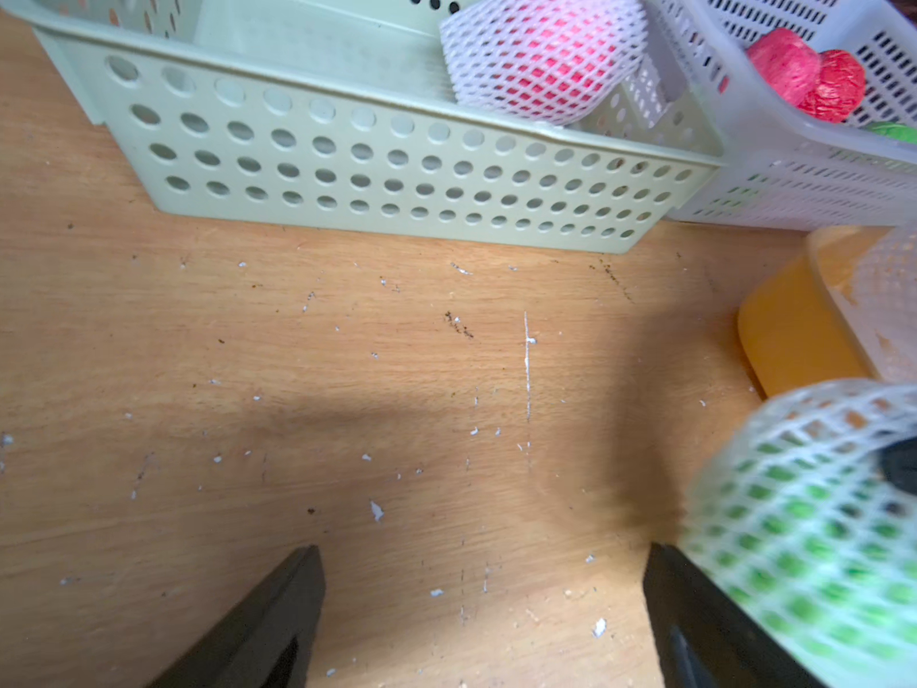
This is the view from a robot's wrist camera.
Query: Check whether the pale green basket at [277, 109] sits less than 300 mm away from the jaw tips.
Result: Yes.
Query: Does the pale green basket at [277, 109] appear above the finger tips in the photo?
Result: Yes.
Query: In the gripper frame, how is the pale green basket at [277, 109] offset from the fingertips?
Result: 73 mm to the left; 97 mm up; 102 mm forward.
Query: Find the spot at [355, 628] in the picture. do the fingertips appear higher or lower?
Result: Higher.
